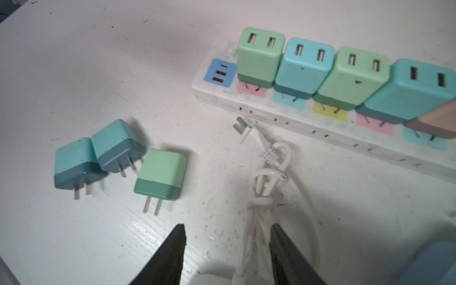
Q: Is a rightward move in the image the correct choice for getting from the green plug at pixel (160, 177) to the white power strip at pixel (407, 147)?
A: Yes
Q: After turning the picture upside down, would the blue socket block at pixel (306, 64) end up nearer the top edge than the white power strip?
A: No
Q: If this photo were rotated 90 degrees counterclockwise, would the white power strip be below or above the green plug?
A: Above
